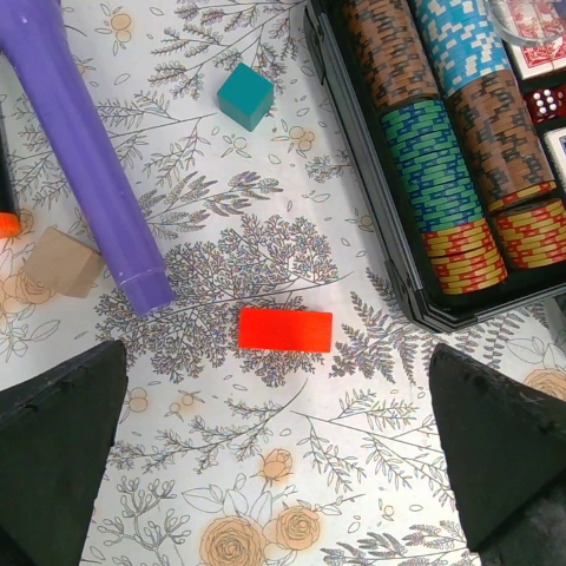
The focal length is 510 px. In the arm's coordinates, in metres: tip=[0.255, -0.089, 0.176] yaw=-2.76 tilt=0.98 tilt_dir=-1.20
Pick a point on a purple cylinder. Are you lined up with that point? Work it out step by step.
Purple cylinder: at (22, 22)
Going straight down, the gripper lands at: (270, 347)
Gap right in the image ≈ -0.143 m
Gap up in the image ≈ 0.181 m
Image right, in the arm's axes = (cos(yaw), sin(yaw)) = (cos(-2.76), sin(-2.76)) = (-0.928, -0.372)
Image up, in the arm's axes = (-sin(yaw), cos(yaw)) = (0.372, -0.928)
Move = gap right × image right + gap up × image up = -0.143 × (-0.928, -0.372) + 0.181 × (0.372, -0.928) = (0.200, -0.115) m
Target = tip + move = (0.255, -0.089) + (0.200, -0.115) = (0.455, -0.204) m
Length of the move = √(0.200² + (-0.115)²) = 0.231 m
Lined up (within 0.02 m)? 0.231 ≥ 0.02, so no
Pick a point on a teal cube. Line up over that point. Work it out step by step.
Teal cube: at (245, 94)
Going straight down, the gripper lands at: (270, 347)
Gap right in the image ≈ -0.017 m
Gap up in the image ≈ 0.149 m
Image right, in the arm's axes = (cos(yaw), sin(yaw)) = (cos(-2.76), sin(-2.76)) = (-0.928, -0.372)
Image up, in the arm's axes = (-sin(yaw), cos(yaw)) = (0.372, -0.928)
Move = gap right × image right + gap up × image up = -0.017 × (-0.928, -0.372) + 0.149 × (0.372, -0.928) = (0.071, -0.132) m
Target = tip + move = (0.255, -0.089) + (0.071, -0.132) = (0.326, -0.221) m
Length of the move = √(0.071² + (-0.132)²) = 0.150 m
Lined up to begin with (within 0.02 m)? 0.150 ≥ 0.02, so no
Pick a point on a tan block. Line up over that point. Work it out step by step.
Tan block: at (64, 264)
Going straight down, the gripper lands at: (270, 347)
Gap right in the image ≈ -0.118 m
Gap up in the image ≈ 0.045 m
Image right, in the arm's axes = (cos(yaw), sin(yaw)) = (cos(-2.76), sin(-2.76)) = (-0.928, -0.372)
Image up, in the arm's axes = (-sin(yaw), cos(yaw)) = (0.372, -0.928)
Move = gap right × image right + gap up × image up = -0.118 × (-0.928, -0.372) + 0.045 × (0.372, -0.928) = (0.126, 0.002) m
Target = tip + move = (0.255, -0.089) + (0.126, 0.002) = (0.381, -0.087) m
Length of the move = √(0.126² + 0.002²) = 0.126 m
Lined up to begin with (within 0.02 m)? 0.126 ≥ 0.02, so no
